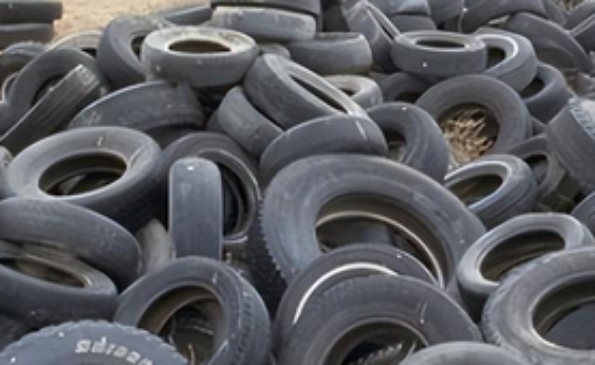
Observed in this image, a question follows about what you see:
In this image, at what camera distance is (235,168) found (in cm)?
675

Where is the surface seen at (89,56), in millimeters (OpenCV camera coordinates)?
(-1598, -966, 8483)

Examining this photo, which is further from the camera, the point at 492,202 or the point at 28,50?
the point at 28,50

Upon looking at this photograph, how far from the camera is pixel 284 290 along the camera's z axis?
18.3ft

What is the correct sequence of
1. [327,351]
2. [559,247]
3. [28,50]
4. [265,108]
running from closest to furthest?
[327,351] → [559,247] → [265,108] → [28,50]

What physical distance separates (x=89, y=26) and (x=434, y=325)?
1091 cm

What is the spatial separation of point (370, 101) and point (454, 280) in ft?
7.85

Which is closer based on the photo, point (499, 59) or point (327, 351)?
point (327, 351)

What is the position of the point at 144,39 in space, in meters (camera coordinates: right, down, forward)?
(-1.17, -1.09, 8.44)

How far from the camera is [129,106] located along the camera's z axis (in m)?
7.34

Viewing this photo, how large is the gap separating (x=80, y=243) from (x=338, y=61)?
3415mm

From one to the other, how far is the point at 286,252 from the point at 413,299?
3.25 feet

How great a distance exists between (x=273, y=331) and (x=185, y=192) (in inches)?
42.6

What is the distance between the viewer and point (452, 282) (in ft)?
19.5

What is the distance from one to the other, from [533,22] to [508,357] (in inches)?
271

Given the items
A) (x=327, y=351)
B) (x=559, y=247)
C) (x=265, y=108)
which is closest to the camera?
(x=327, y=351)

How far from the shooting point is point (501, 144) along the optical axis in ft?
27.1

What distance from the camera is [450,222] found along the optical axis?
20.9 feet

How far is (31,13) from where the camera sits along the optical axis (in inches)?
536

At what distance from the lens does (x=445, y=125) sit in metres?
8.65

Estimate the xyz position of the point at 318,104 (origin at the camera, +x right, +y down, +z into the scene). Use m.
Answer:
(0.14, -0.51, 7.11)

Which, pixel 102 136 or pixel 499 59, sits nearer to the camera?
pixel 102 136

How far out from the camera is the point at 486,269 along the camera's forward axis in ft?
19.7
